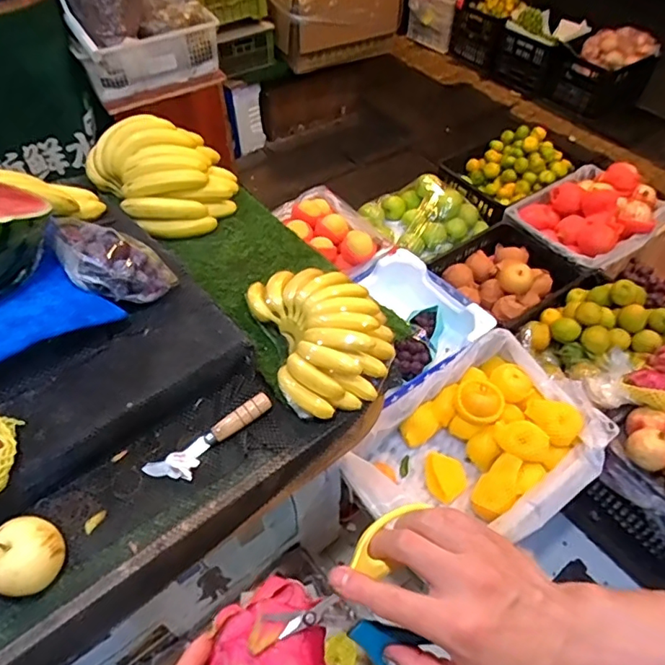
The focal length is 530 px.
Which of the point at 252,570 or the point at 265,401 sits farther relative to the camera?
the point at 252,570

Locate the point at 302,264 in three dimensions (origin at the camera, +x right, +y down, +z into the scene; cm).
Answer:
(-5.3, -12.0, 93.4)

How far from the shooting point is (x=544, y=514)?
104.6cm

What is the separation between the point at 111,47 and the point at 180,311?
1443mm

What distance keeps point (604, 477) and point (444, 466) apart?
420mm

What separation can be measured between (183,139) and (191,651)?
924 mm

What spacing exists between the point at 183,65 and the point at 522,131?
4.318ft

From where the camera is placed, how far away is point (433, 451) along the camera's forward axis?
48.17 inches

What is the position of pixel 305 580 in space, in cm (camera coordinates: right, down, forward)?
(-6.1, 55.7, 119.1)

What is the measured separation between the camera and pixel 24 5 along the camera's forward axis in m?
1.660

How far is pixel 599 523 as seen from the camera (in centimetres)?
139.0

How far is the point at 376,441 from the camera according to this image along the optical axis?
1246 millimetres

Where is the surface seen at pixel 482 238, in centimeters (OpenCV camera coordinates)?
(51.5, -32.4, 182.6)

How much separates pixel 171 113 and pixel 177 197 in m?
1.285

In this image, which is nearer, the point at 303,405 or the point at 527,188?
the point at 303,405

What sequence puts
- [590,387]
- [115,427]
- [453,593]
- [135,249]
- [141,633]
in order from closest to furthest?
[453,593] < [115,427] < [135,249] < [141,633] < [590,387]

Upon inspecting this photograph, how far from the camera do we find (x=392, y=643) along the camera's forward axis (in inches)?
13.58

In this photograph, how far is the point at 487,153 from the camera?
2.135 meters

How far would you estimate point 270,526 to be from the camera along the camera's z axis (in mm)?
1044

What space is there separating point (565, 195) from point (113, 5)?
1.648 metres

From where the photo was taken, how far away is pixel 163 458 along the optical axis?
69.3 centimetres

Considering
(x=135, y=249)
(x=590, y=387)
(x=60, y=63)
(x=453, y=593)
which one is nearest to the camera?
(x=453, y=593)
